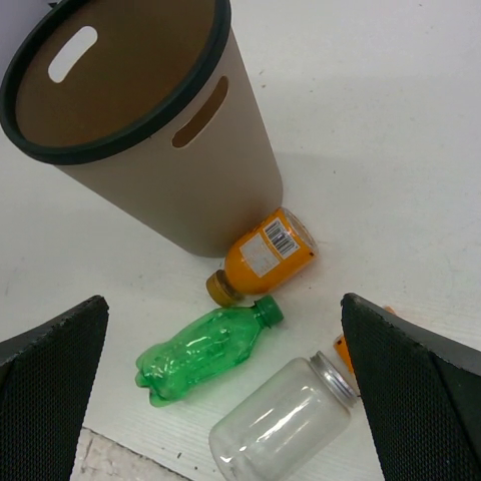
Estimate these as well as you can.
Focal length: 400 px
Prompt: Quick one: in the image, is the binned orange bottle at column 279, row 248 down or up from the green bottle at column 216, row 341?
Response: up

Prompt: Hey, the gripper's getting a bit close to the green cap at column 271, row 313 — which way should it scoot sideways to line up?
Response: right

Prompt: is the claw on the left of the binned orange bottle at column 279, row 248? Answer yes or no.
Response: yes

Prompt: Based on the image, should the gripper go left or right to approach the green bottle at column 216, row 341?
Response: left

